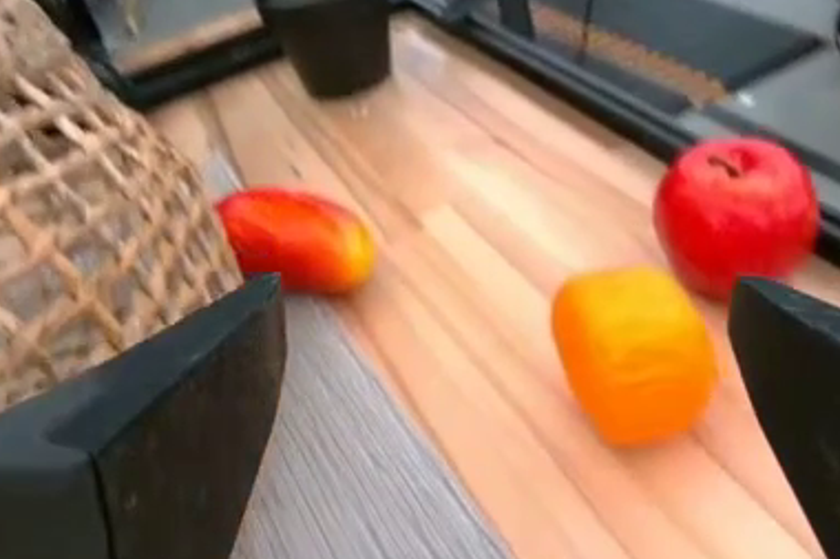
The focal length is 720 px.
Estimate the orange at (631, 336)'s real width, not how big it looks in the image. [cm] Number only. 6.5
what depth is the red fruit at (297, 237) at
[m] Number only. 0.406
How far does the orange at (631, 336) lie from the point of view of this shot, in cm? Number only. 28.4
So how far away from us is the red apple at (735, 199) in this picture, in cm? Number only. 33.8
